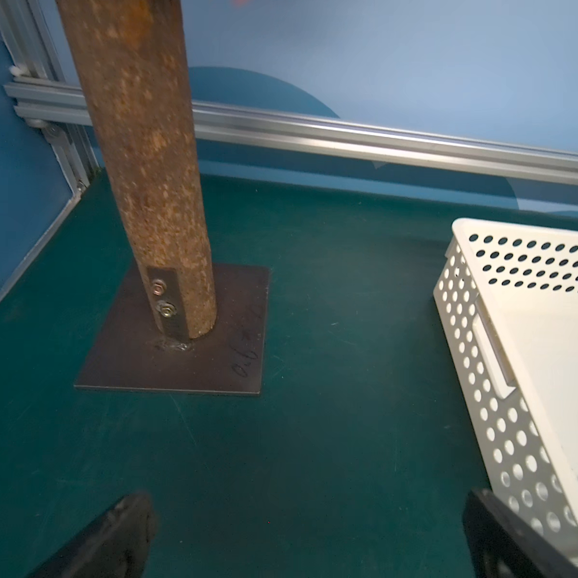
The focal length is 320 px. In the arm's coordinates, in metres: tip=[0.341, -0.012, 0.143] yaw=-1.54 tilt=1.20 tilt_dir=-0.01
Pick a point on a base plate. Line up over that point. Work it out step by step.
Base plate: at (214, 360)
Going straight down, the gripper lands at: (287, 561)
Error right in the picture ≈ -0.065 m
Error up in the picture ≈ 0.122 m
Picture right, in the arm's axes = (cos(yaw), sin(yaw)) = (cos(-1.54), sin(-1.54)) = (0.031, -1.000)
Picture up, in the arm's axes = (-sin(yaw), cos(yaw)) = (1.000, 0.031)
Move = error right × picture right + error up × picture up = -0.065 × (0.031, -1.000) + 0.122 × (1.000, 0.031) = (0.120, 0.069) m
Target = tip + move = (0.341, -0.012) + (0.120, 0.069) = (0.461, 0.057) m
Distance to move = √(0.120² + 0.069²) = 0.138 m
Lined up before moving (within 0.02 m)? 0.138 ≥ 0.02, so no
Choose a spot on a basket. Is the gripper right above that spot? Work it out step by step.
Basket: at (495, 400)
Going straight down, the gripper lands at: (287, 561)
Error right in the picture ≈ 0.134 m
Error up in the picture ≈ 0.079 m
Picture right, in the arm's axes = (cos(yaw), sin(yaw)) = (cos(-1.54), sin(-1.54)) = (0.031, -1.000)
Picture up, in the arm's axes = (-sin(yaw), cos(yaw)) = (1.000, 0.031)
Move = error right × picture right + error up × picture up = 0.134 × (0.031, -1.000) + 0.079 × (1.000, 0.031) = (0.083, -0.132) m
Target = tip + move = (0.341, -0.012) + (0.083, -0.132) = (0.424, -0.144) m
Distance to move = √(0.083² + (-0.132)²) = 0.156 m
Lined up (within 0.02 m)? 0.156 ≥ 0.02, so no
